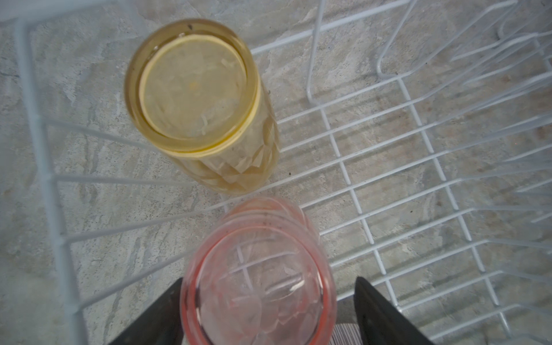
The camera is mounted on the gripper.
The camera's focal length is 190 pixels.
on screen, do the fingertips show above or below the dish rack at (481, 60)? below
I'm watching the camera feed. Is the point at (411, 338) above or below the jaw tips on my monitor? below
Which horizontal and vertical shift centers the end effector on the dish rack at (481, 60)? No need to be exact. right by 9 inches, up by 4 inches
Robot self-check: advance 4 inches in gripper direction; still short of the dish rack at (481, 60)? yes
